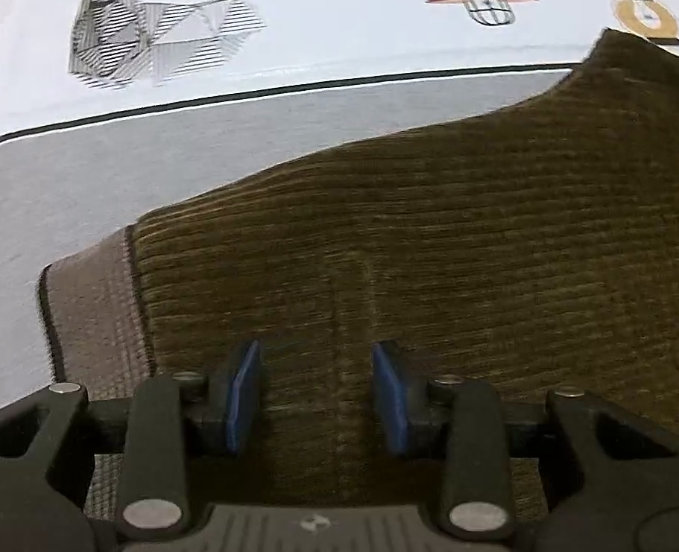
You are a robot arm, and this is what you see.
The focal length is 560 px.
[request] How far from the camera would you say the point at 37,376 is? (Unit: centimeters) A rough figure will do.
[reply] 24 centimeters.
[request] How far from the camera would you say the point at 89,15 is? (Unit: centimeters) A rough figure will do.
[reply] 31 centimeters.
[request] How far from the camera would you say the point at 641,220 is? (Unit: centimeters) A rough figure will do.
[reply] 22 centimeters.
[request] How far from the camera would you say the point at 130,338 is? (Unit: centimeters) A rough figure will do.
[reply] 20 centimeters.
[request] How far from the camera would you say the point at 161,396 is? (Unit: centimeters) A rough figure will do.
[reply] 9 centimeters.
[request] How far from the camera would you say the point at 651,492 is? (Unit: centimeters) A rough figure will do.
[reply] 7 centimeters.
